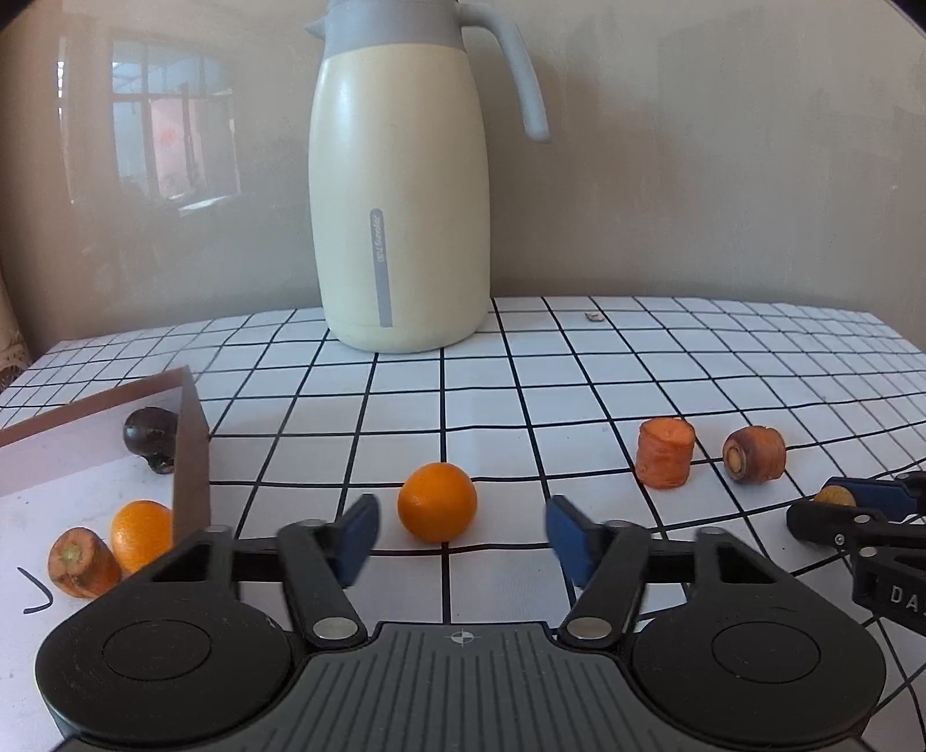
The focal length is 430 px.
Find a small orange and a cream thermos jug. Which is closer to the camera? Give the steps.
Small orange: pixel (438, 494), depth ≈ 16.2 cm
Cream thermos jug: pixel (397, 136), depth ≈ 22.8 cm
Comparison: 16.2 < 22.8
Answer: small orange
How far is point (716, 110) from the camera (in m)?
0.317
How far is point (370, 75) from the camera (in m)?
0.208
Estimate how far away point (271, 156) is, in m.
0.339
